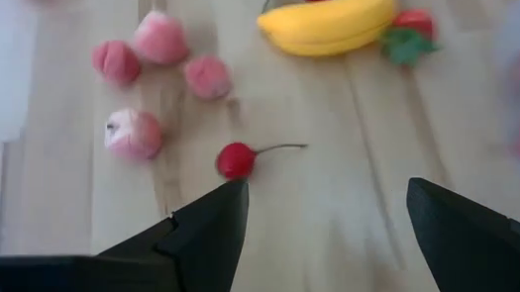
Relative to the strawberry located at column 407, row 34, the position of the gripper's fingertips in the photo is lower.
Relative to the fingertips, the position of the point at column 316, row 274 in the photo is lower.
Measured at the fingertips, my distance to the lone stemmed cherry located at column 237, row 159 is 3.4 inches.
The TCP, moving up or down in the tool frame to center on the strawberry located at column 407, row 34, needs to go 1.8 inches up.
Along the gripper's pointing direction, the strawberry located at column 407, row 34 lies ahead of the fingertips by 4.7 inches.
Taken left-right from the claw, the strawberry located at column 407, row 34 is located 2.3 inches to the right.
